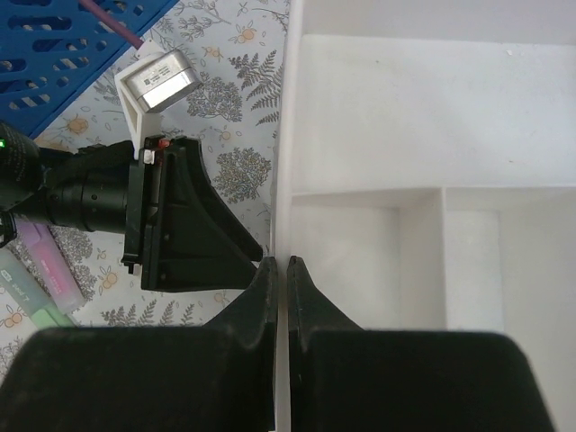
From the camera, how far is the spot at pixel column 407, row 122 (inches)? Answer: 7.1 in
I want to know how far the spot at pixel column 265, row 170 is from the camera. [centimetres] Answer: 37.8 cm
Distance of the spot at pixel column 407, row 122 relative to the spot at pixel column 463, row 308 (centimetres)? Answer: 10.0 cm
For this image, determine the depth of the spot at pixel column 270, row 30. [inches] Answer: 15.7 in
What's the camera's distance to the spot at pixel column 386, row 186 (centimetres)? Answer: 17.4 cm
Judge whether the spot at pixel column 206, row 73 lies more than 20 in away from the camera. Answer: No
